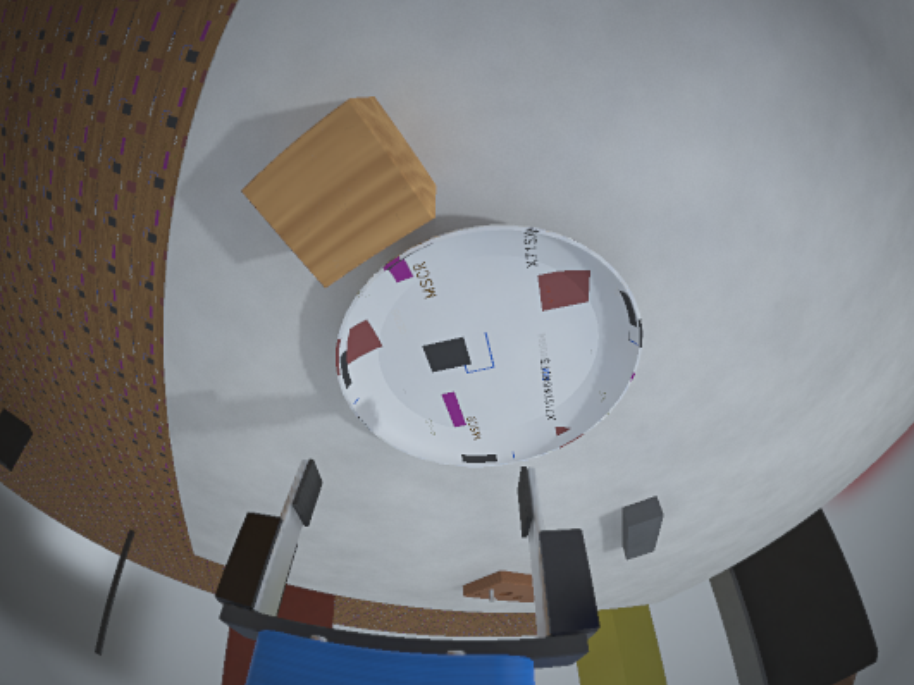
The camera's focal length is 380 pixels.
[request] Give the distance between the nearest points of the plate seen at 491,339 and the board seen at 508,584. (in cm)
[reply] 24
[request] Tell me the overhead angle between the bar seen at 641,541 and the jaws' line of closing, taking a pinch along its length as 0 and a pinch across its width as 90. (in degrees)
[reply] 70
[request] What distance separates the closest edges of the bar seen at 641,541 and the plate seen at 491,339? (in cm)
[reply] 15
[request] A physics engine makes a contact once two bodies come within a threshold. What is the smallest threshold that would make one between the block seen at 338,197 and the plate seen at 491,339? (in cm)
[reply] 1
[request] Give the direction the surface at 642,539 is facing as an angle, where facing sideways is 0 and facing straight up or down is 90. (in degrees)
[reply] 90
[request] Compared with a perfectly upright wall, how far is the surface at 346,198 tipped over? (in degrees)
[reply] 90
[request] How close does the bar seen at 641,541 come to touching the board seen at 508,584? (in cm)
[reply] 11
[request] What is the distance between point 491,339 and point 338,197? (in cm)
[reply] 9
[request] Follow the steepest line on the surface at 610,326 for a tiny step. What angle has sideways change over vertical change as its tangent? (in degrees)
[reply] 64
